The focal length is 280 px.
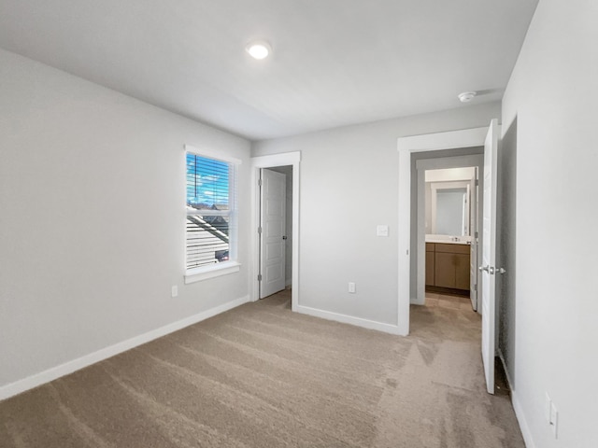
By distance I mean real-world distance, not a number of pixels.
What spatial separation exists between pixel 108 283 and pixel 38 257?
578 mm

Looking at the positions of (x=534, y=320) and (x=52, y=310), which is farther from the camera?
(x=52, y=310)

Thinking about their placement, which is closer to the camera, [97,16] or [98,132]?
[97,16]

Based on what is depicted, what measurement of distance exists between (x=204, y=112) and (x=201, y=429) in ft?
9.40

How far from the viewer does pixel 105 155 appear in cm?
251

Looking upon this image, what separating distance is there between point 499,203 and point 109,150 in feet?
12.1

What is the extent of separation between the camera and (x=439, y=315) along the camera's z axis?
377cm

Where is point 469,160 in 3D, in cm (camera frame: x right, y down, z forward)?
(243, -91, 398)

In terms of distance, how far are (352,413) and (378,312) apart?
1580mm

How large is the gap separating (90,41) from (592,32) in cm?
257

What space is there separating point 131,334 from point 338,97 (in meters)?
3.07

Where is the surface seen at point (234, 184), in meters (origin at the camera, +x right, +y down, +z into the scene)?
(-0.94, -0.57, 4.04)

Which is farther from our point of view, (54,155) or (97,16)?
(54,155)

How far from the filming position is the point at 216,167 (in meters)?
3.77

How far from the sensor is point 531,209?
160 centimetres

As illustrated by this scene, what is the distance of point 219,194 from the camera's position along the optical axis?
3830 mm

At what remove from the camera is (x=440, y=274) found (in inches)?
193

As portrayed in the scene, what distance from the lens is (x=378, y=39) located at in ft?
5.90

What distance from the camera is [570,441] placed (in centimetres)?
105

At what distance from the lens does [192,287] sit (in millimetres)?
3391

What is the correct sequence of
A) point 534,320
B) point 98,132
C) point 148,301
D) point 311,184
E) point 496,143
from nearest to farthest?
point 534,320, point 496,143, point 98,132, point 148,301, point 311,184

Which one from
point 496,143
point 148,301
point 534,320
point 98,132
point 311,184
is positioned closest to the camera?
point 534,320

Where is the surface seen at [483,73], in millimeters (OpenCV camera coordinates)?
(1448, -1184, 2189)
